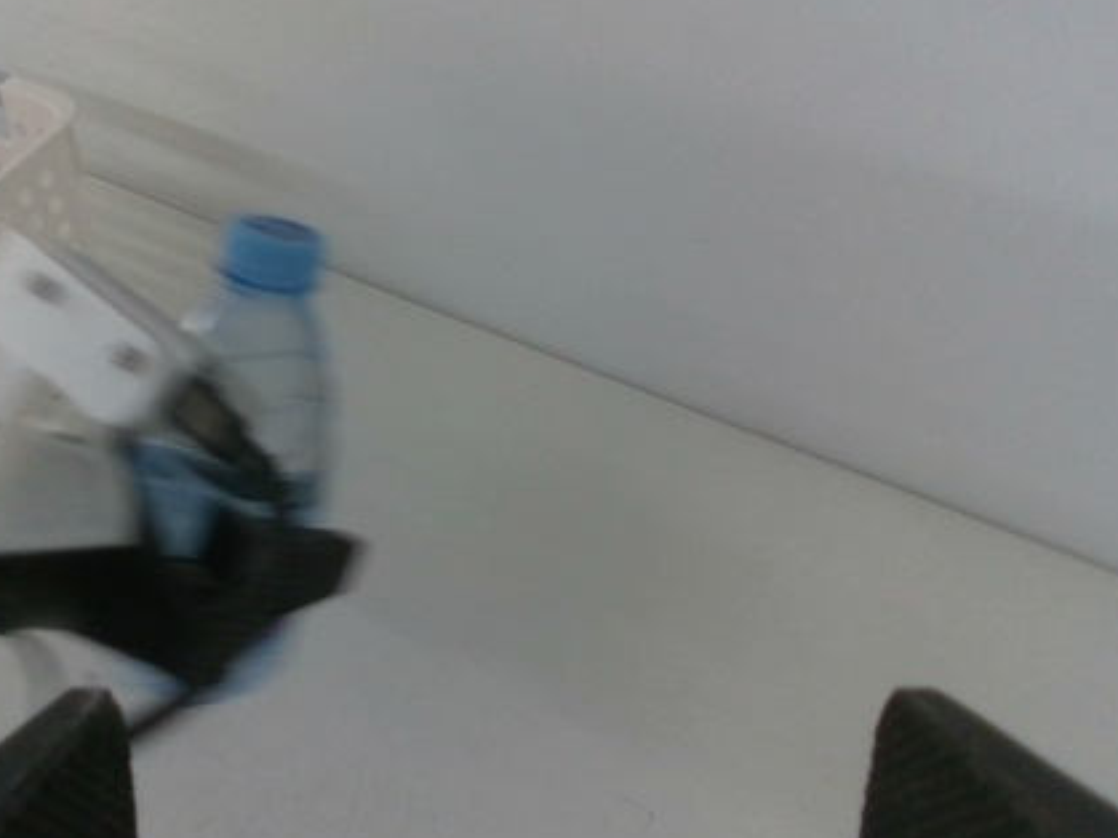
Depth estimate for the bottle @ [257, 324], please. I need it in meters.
0.358

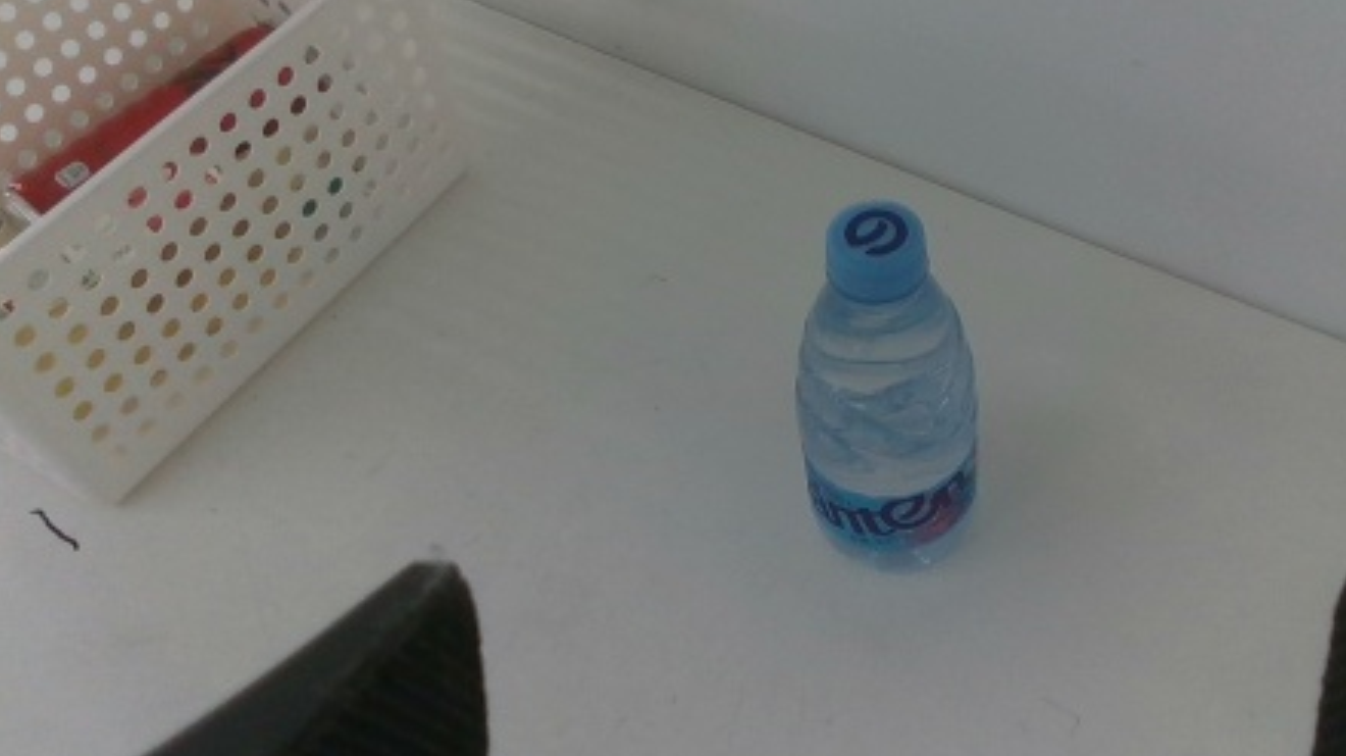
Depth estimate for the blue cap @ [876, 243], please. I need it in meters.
0.430

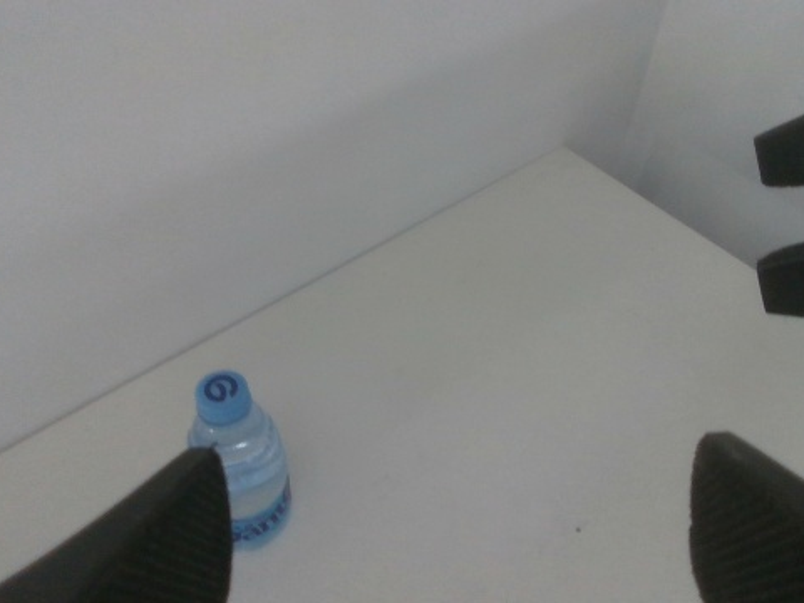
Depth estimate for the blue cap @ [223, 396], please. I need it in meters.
0.475

